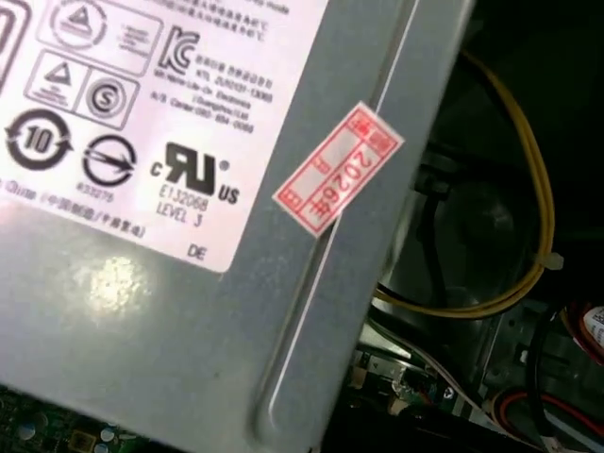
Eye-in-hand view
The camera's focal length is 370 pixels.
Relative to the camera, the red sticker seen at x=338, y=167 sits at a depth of 42mm.
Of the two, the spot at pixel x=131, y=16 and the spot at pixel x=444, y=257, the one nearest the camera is the spot at pixel x=131, y=16.
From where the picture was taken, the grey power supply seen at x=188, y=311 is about 41mm away.
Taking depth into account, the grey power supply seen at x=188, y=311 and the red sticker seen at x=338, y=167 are 23mm apart.
